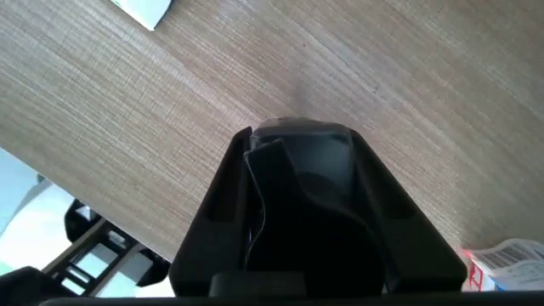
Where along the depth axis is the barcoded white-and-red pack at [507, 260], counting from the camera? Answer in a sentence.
The barcoded white-and-red pack at [507, 260] has a depth from the camera of 19.7 cm.
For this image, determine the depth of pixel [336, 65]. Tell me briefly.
The distance between the lens and pixel [336, 65] is 19.6 cm.
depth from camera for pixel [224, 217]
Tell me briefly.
The picture puts pixel [224, 217] at a depth of 8.3 cm.
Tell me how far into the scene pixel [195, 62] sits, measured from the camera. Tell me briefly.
Pixel [195, 62] is at a depth of 19.8 cm.
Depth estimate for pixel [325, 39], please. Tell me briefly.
Pixel [325, 39] lies at roughly 19.3 cm from the camera.
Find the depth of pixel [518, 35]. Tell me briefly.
The z-distance from the camera to pixel [518, 35] is 19.0 cm.
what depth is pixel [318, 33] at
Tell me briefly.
The camera's distance to pixel [318, 33] comes out to 19.3 cm.
